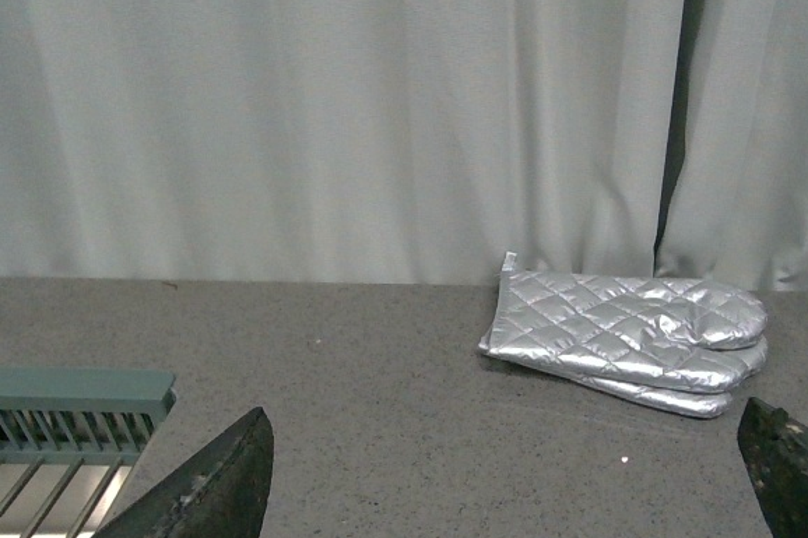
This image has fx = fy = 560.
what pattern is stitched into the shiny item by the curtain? quilted diamond pattern
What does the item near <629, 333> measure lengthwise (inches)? 9.7 in.
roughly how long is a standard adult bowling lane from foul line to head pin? about 18 metres (60 feet)
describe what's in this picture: Silver quilted oven mitts lie on a speckled grey surface in front of a pale curtain, with part of a green slatted rack at the left and two dark gripper fingers at the bottom.
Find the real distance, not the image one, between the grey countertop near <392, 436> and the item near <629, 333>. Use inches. 9.3 in.
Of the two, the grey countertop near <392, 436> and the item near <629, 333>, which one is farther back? The item near <629, 333>.
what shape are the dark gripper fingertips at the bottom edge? pointed, tapering wedges
